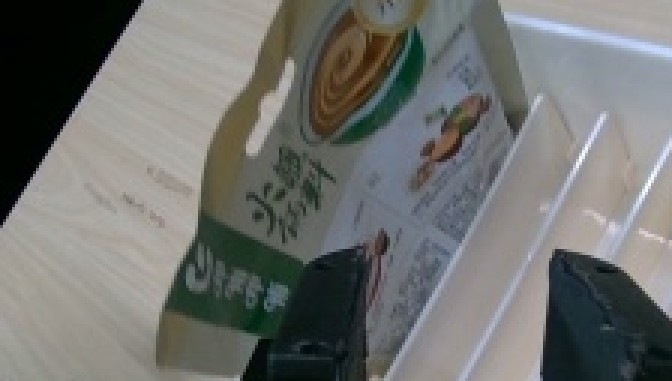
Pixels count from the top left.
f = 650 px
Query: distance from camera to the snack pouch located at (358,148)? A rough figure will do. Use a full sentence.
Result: The distance between the camera and the snack pouch located at (358,148) comes out to 0.18 m.
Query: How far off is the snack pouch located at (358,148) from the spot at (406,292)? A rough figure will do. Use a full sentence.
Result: The straight-line distance between the spot at (406,292) and the snack pouch located at (358,148) is 0.06 m.
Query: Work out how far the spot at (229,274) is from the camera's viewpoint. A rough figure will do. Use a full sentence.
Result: As far as I can tell, the spot at (229,274) is 0.15 m from the camera.
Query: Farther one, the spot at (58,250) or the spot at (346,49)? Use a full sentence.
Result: From the camera's viewpoint, the farther of the spot at (58,250) and the spot at (346,49) is the spot at (58,250).
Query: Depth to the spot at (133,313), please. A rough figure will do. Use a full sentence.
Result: Relative to the camera, the spot at (133,313) sits at a depth of 0.40 m.
